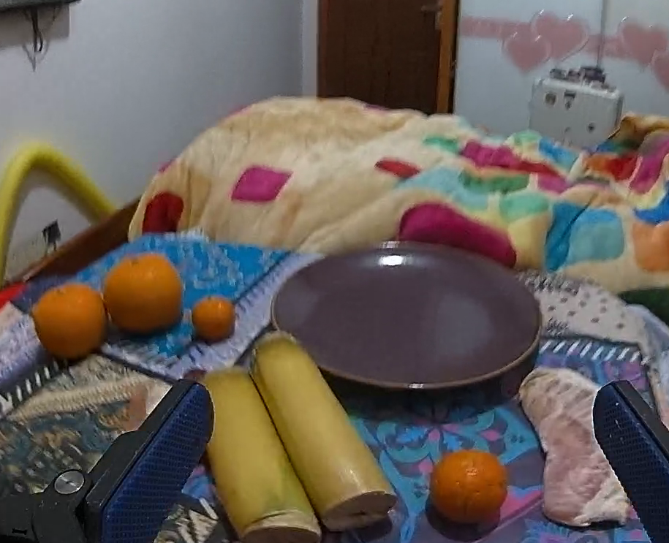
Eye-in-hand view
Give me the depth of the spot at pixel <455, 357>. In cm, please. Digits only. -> 28.2
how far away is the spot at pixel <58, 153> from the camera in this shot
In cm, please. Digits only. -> 119.0
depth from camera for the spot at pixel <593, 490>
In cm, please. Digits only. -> 17.4
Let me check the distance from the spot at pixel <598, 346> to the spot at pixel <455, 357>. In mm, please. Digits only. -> 113
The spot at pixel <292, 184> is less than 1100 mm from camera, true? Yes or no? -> yes
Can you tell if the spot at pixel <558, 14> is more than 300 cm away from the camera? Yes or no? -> no
